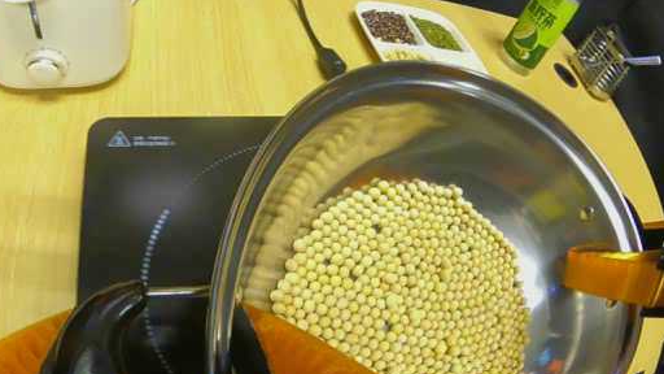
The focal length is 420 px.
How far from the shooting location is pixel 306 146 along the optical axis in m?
0.167

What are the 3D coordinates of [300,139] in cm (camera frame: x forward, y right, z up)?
(15.3, -1.2, 2.0)

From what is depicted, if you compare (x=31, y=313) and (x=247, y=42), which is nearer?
(x=31, y=313)

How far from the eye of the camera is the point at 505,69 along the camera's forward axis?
0.506 metres

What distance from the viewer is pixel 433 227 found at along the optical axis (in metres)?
0.231

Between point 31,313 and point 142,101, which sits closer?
point 31,313

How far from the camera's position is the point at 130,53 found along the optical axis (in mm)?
304

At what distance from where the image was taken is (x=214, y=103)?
1.017 ft

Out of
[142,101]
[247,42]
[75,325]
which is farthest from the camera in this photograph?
[247,42]

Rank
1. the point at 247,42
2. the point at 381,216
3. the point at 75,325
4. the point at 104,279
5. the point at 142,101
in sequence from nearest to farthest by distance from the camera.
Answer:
the point at 75,325, the point at 104,279, the point at 381,216, the point at 142,101, the point at 247,42

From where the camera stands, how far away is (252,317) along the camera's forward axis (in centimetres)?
12.2

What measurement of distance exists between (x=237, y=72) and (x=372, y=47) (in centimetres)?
16.6

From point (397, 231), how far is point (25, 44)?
0.269m

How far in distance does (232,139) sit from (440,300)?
161 mm

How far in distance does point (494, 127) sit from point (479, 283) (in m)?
0.098

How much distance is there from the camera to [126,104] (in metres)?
0.277

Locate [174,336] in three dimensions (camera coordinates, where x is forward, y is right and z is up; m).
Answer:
(0.162, -0.063, -0.077)

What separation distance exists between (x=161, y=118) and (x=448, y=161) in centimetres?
17.7

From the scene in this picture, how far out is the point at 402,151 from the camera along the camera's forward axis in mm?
228

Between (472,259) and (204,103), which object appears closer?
(472,259)

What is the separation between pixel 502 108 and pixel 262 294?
0.553ft

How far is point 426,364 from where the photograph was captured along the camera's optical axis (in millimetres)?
189

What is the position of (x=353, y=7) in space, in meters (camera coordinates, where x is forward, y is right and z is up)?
(0.457, 0.041, 0.238)
